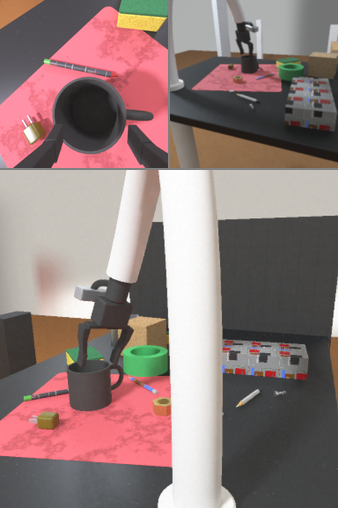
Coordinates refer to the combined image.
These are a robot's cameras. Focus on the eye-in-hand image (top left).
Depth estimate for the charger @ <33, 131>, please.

7.4 inches

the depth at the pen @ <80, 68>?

8.1 inches

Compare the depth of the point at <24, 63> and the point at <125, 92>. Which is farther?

the point at <24, 63>

